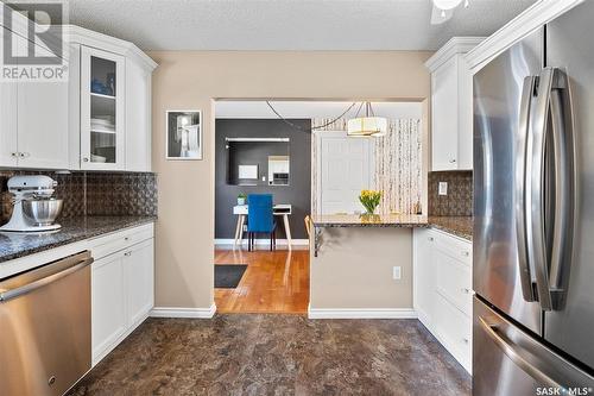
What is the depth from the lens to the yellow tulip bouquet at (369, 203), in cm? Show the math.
Edge pixels: (370, 189), (370, 214)
Physical size across the line of sight: about 24.1 cm
Apparent size = 214 - 189 = 25 px
Focal length: about 350 px
Depth = focal length * physical size / apparent size = 350 * 24.1 / 25 = 337.4 cm
